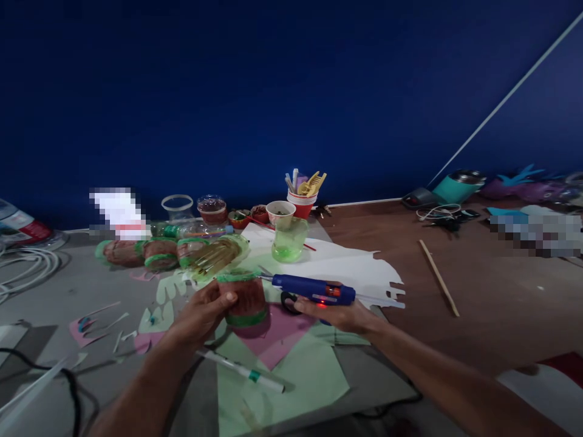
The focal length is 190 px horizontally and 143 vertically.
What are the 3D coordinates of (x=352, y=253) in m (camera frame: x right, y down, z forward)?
(0.140, 0.108, 0.461)

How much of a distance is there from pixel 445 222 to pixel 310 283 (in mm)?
539

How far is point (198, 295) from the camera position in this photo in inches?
10.54

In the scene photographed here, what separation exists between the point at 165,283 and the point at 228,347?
0.636 ft

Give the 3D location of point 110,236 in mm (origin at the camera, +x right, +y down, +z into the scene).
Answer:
(-458, 61, 451)

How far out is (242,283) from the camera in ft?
0.863

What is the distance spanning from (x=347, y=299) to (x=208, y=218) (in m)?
0.376

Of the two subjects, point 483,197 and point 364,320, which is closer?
point 364,320

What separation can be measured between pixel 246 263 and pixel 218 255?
0.085m

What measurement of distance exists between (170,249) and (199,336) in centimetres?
22.9

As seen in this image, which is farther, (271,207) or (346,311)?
(271,207)

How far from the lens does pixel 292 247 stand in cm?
41.8

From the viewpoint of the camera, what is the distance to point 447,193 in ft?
2.050

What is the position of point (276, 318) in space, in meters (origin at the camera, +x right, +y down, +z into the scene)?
(-0.026, 0.225, 0.325)

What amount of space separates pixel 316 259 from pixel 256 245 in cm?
14.2

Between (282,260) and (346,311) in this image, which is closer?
(346,311)

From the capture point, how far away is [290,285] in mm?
248

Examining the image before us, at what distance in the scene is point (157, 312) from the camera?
1.036ft

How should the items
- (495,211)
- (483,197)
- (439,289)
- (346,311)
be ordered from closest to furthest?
(346,311)
(439,289)
(495,211)
(483,197)

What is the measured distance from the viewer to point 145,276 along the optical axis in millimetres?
372

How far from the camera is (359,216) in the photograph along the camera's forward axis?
0.583 metres

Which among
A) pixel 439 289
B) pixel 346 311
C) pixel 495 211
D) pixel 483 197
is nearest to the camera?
pixel 346 311

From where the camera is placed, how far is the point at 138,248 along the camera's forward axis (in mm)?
369
